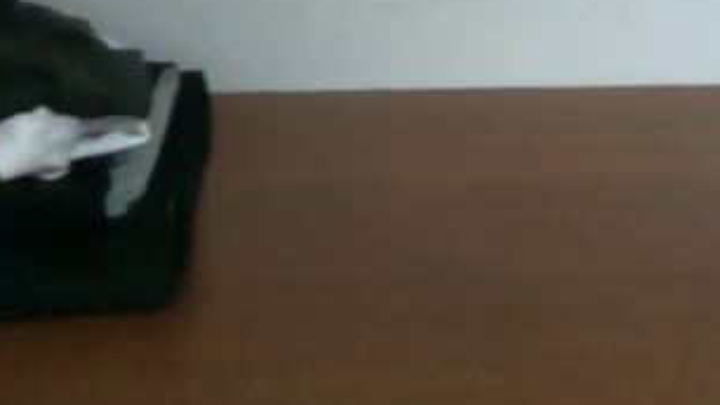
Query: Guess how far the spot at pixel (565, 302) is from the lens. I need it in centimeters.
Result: I'd estimate 38.9 centimeters.
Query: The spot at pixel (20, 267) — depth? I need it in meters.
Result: About 0.385 meters from the camera.
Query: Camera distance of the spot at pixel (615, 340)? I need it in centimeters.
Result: I'd estimate 36.3 centimeters.
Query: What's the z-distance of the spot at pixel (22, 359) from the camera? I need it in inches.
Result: Looks like 14.5 inches.
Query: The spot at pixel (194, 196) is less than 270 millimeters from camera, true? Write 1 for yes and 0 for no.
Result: 0
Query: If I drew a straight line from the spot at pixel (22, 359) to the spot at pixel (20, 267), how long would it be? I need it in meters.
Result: Straight line: 0.046 meters.
